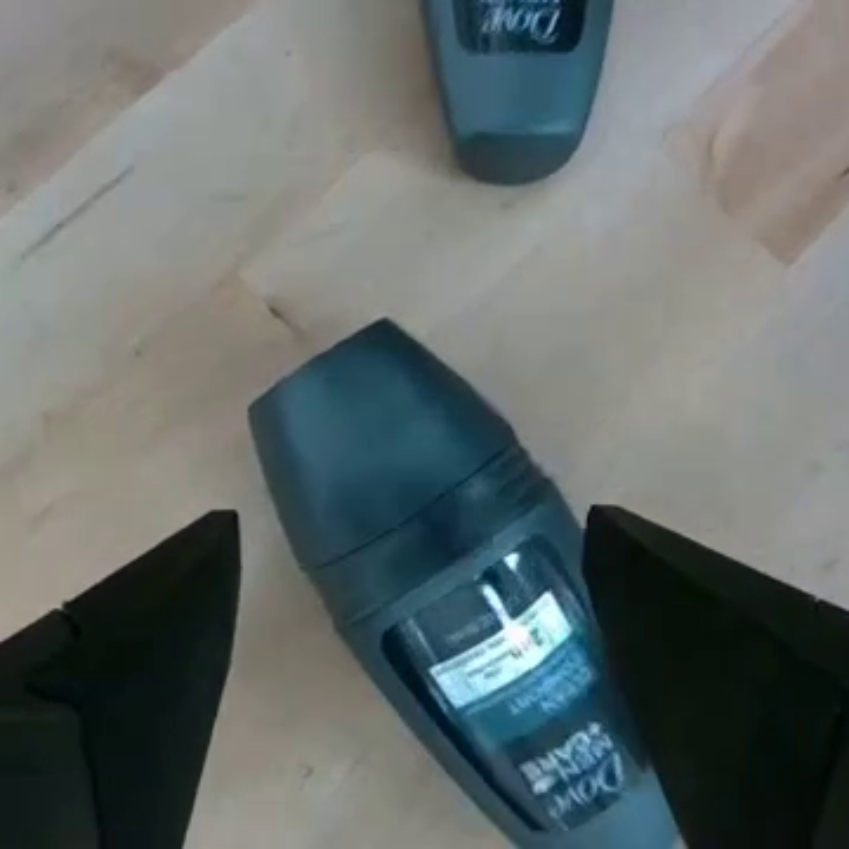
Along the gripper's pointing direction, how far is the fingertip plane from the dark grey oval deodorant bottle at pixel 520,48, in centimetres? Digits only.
7.6
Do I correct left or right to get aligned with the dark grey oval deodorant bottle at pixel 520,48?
right
